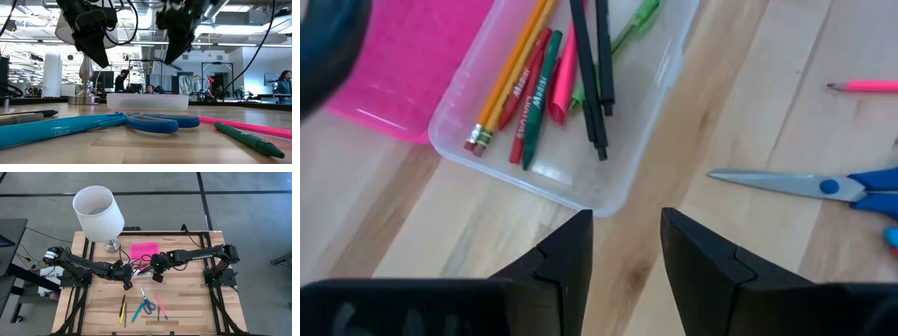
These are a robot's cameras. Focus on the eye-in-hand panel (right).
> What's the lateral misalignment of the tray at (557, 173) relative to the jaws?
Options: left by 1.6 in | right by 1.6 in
left by 1.6 in
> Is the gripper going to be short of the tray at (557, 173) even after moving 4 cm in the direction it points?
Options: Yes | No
Yes
